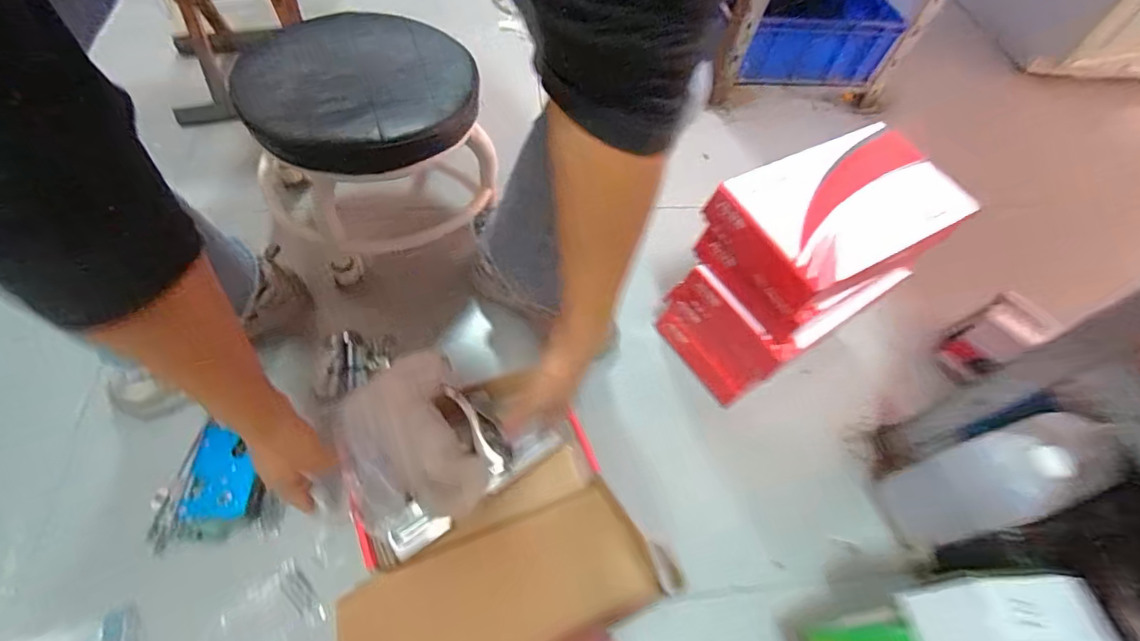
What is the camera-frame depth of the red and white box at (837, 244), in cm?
57.8
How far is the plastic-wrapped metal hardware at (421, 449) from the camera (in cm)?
54.9
